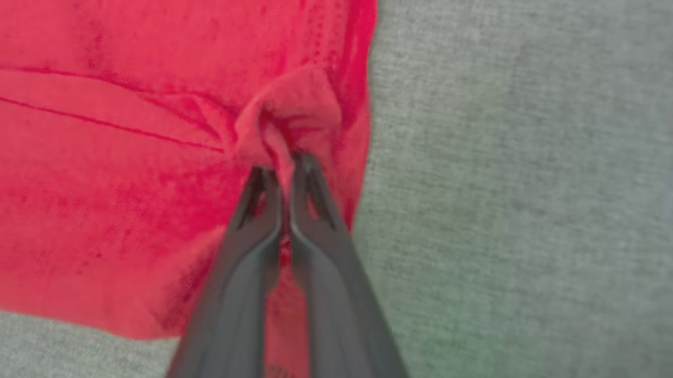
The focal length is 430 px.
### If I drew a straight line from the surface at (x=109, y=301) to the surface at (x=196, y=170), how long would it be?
approx. 0.044m

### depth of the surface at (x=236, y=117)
approx. 0.112m

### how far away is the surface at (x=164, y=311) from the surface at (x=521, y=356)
approx. 0.092m

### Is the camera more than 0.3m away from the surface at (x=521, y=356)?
no

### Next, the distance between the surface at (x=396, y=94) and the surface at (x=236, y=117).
approx. 0.043m

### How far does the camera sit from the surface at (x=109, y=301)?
approx. 0.113m

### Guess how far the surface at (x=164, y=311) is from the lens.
approx. 0.108m

